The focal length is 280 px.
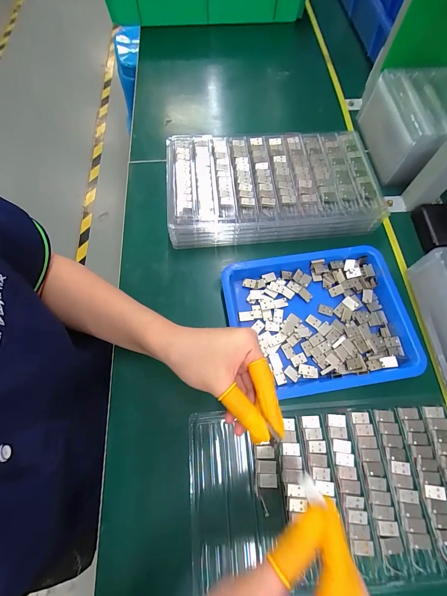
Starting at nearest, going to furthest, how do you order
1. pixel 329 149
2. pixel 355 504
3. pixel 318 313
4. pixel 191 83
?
pixel 355 504, pixel 318 313, pixel 329 149, pixel 191 83

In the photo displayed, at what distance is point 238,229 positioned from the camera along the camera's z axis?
0.38 meters

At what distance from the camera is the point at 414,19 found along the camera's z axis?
387 mm

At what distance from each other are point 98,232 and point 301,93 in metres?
1.20

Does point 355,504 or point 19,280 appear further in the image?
point 355,504

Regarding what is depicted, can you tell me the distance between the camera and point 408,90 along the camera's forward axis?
0.46 meters

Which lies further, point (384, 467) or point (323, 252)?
point (323, 252)

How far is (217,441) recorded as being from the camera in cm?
30.6

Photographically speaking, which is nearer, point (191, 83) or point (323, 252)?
point (323, 252)

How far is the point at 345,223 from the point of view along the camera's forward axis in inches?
15.39

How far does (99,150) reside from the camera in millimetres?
1576

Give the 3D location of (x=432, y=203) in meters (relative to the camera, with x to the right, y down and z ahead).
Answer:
(0.306, -0.138, 0.405)

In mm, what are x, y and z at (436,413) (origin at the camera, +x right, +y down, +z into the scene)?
(239, 130, 311)

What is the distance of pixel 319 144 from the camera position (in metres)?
0.42

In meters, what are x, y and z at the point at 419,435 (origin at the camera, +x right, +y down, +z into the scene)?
(0.214, 0.151, 0.304)

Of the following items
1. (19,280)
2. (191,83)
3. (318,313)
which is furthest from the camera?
(191,83)

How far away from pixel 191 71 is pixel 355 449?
717 mm

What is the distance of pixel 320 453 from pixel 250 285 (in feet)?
0.68

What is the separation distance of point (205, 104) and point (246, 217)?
319 millimetres

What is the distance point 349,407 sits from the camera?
12.45 inches

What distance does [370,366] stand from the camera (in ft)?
1.07

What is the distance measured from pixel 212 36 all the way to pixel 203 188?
559mm

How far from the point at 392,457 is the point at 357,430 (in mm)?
42
